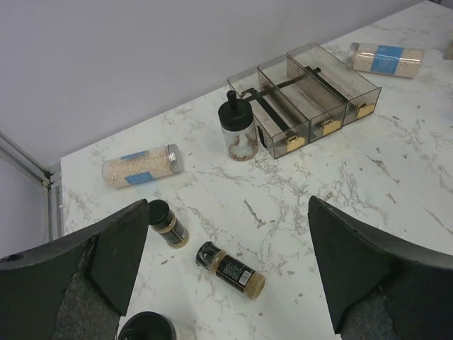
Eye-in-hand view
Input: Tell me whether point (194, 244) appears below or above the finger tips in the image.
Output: below
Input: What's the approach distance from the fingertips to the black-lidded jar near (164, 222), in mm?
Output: about 120 millimetres
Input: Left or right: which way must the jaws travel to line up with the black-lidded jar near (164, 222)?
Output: left
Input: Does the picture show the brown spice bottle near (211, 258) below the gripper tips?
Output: yes
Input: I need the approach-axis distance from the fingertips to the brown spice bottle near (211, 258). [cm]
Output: about 8.5 centimetres
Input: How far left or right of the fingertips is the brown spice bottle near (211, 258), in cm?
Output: left 2.7 centimetres
